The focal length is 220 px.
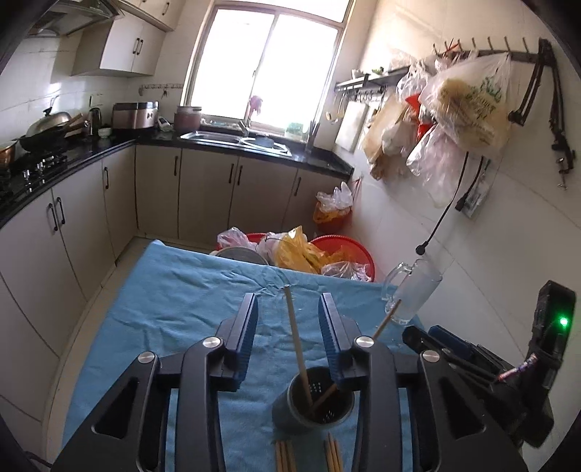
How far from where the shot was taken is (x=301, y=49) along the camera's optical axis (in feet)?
4.404

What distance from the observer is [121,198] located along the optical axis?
110.0 centimetres

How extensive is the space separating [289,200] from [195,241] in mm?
749

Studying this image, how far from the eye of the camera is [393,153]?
806 mm

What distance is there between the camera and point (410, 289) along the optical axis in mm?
446

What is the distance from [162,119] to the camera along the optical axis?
4.620ft

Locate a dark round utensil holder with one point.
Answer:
(313, 402)

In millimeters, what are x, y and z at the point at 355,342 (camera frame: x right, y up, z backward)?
(27, -41, -81)

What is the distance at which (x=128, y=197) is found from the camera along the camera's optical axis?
3.931 ft

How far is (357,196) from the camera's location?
122.8 centimetres

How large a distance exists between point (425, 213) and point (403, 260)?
7.87 inches

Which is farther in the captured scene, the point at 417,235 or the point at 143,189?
the point at 143,189

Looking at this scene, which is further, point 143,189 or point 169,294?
point 143,189

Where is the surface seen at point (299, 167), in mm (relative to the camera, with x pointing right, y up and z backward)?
(65, 455, -1307)

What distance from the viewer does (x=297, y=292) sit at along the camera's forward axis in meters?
0.488

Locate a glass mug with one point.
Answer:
(412,290)

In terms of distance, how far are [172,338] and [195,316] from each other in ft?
0.208

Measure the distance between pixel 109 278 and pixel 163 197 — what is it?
0.666 m

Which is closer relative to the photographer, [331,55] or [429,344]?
[429,344]
